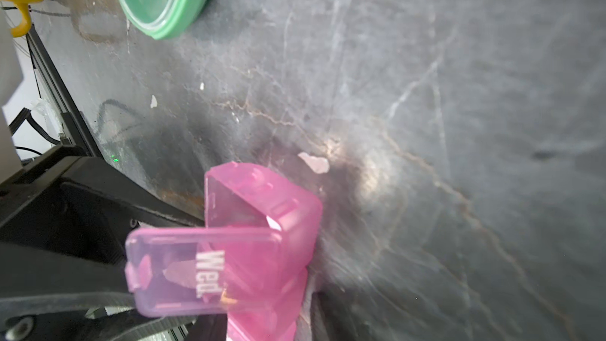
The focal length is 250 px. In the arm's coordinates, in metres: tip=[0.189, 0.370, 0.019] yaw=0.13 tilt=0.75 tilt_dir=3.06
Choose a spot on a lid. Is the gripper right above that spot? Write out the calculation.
Lid: pixel (184, 273)
Going straight down, the gripper lands at: (270, 305)
Offset right in the image ~ -0.010 m
Offset up in the image ~ 0.024 m
Image right, in the arm's axes = (cos(yaw), sin(yaw)) = (cos(0.13), sin(0.13)) = (0.992, 0.130)
Image up, in the arm's axes = (-sin(yaw), cos(yaw)) = (-0.130, 0.992)
Move = offset right * image right + offset up * image up = -0.010 * (0.992, 0.130) + 0.024 * (-0.130, 0.992) = (-0.013, 0.023) m
New position = tip + move = (0.189, 0.370) + (-0.013, 0.023) = (0.176, 0.393) m
Length of the move = sqrt((-0.013)**2 + 0.023**2) = 0.026 m
Lined up (within 0.02 m)? 0.026 >= 0.02, so no
